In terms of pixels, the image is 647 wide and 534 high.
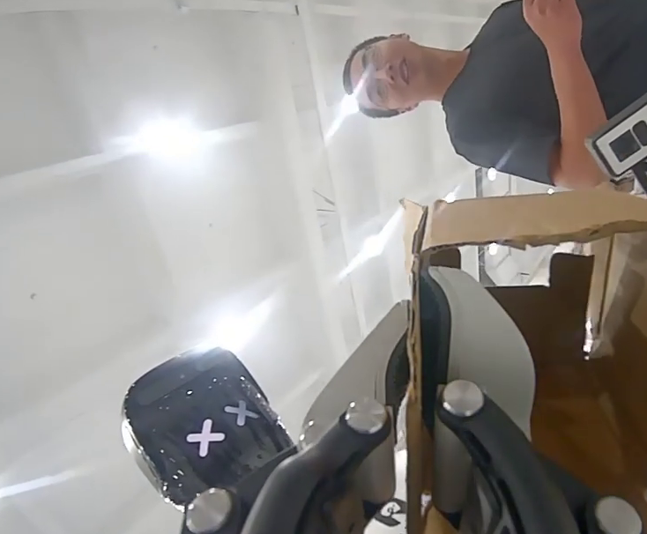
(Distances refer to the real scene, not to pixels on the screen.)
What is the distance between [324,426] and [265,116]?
4.410 meters

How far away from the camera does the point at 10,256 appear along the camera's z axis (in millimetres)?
3377

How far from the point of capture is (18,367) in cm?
341.0

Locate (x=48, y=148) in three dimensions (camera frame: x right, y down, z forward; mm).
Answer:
(-2007, -881, 3461)

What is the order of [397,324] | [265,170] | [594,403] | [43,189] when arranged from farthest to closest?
[265,170]
[43,189]
[594,403]
[397,324]

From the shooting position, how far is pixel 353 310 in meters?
4.709

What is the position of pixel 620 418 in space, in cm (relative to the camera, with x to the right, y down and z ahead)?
(11.6, 5.8, 14.2)

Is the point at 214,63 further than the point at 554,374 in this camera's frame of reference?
Yes

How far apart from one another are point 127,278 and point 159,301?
306mm

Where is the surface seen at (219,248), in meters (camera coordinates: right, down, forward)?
(-0.886, -0.184, 4.033)

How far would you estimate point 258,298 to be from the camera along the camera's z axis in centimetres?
421.2

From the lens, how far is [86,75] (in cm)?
351.6

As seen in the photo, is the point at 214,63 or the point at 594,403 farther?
the point at 214,63

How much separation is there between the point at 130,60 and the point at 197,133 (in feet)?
2.331

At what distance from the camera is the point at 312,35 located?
4.378 metres

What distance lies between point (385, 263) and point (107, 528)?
3.624 metres

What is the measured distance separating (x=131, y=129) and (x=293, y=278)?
186.6cm

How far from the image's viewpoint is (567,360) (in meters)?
0.167

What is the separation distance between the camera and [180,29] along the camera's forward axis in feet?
12.545

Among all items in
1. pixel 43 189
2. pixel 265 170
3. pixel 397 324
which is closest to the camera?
pixel 397 324

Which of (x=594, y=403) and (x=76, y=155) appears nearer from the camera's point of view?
(x=594, y=403)

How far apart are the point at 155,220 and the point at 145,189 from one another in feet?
0.840

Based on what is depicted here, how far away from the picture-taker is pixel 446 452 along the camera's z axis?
8.0 cm
